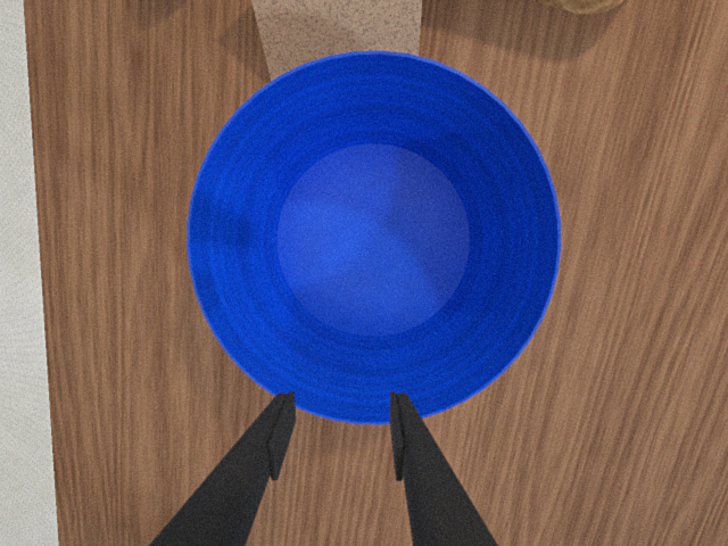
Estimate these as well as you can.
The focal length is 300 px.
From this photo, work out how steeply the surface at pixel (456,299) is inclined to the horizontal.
roughly 70 deg

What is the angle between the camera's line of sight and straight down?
roughly 11 deg

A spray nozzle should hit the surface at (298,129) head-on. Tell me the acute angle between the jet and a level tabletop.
roughly 17 deg

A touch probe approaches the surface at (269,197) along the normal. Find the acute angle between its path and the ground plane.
roughly 18 deg

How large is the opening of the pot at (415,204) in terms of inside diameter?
roughly 0.185 m

